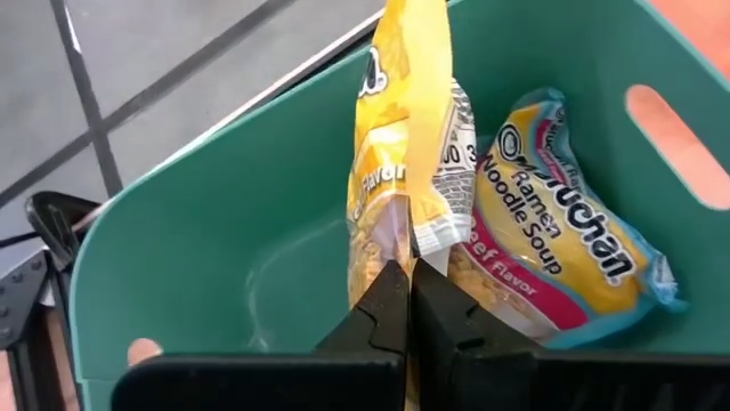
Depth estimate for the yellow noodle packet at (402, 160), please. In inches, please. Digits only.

3.8

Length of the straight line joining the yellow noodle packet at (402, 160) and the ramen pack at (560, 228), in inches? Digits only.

4.8

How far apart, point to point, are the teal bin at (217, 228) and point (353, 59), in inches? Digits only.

5.2

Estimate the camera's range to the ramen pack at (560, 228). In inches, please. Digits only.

7.0

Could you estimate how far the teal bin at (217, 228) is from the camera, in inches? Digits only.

8.9

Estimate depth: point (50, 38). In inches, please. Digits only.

71.9

